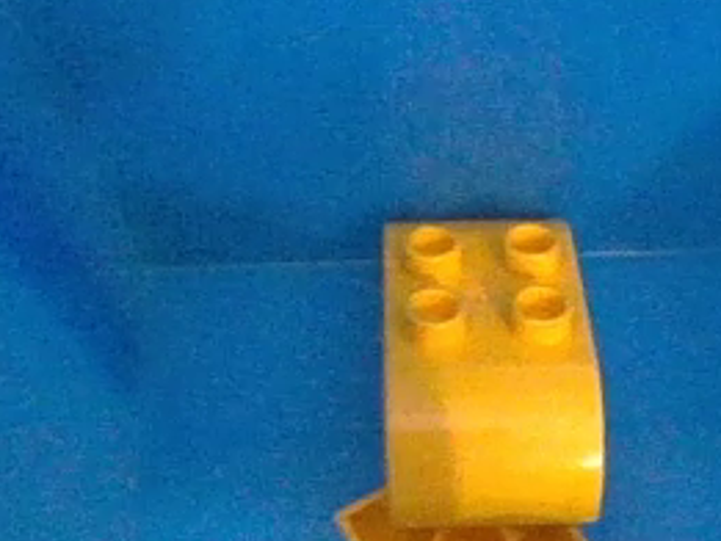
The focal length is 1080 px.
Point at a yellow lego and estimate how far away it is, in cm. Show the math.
Pixel: (490, 351)
Opposite edges: (385, 374), (598, 374)
Size in pixels = 598 - 385 = 213 px
True size ≈ 3.2 cm
Depth = focal length * true size / size in pixels = 1080 * 3.2 / 213 = 16.2 cm
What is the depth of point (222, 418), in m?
0.196
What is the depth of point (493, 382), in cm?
16.0
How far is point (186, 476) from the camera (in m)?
0.193
